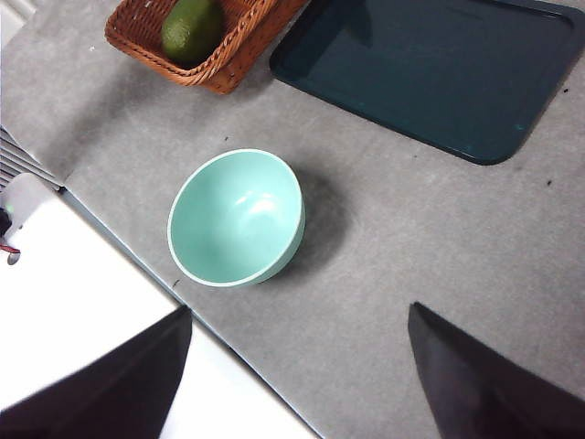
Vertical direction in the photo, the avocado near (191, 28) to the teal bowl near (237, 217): down.
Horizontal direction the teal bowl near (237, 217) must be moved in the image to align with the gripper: right.
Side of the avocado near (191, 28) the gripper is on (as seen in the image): right
